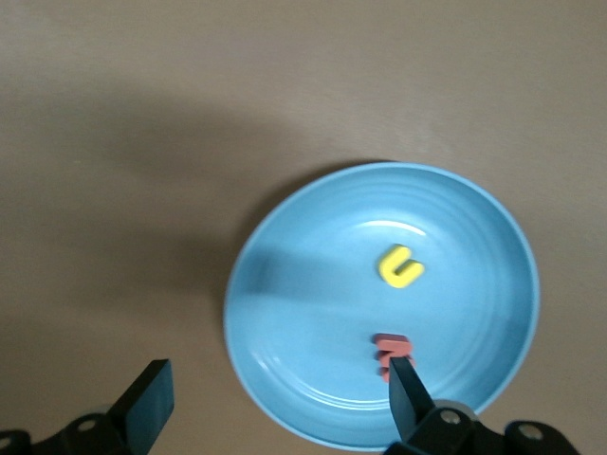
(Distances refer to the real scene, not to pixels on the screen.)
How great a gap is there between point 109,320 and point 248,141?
0.498 feet

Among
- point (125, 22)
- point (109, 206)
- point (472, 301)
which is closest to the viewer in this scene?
point (125, 22)

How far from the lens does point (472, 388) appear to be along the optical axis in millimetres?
252

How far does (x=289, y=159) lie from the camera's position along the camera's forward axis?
8.90 inches

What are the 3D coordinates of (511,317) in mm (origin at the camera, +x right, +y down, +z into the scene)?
(137, 58, 241)

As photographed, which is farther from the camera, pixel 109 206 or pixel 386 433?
pixel 386 433

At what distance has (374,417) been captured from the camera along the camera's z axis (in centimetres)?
26.0

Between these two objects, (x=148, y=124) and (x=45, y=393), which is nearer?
(x=148, y=124)

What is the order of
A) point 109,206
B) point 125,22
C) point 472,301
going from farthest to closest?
point 472,301 > point 109,206 > point 125,22

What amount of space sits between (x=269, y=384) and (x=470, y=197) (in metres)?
0.176

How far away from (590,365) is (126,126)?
0.365 metres

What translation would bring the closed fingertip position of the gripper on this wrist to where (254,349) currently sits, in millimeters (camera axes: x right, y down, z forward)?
(-23, 19, 77)

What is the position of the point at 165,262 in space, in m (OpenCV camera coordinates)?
(-0.091, 0.021, 0.237)

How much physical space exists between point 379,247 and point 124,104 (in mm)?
177

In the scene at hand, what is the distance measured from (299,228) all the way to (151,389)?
124 mm

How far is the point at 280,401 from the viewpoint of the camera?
24.8cm

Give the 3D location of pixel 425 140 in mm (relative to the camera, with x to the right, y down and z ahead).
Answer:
(75, -55, 228)

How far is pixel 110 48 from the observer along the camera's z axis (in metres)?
0.206

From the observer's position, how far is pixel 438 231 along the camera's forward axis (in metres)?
0.235

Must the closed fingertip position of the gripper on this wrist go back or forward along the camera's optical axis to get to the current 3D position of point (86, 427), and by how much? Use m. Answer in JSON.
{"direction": "back", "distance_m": 0.063}

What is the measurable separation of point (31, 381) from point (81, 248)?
4.18 inches

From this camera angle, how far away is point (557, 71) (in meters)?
0.222

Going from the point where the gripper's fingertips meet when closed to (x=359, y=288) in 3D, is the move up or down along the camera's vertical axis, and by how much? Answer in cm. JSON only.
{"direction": "up", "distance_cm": 2.0}

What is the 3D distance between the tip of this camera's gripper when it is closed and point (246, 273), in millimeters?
71

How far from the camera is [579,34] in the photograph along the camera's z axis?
218 mm

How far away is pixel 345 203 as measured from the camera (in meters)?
0.224
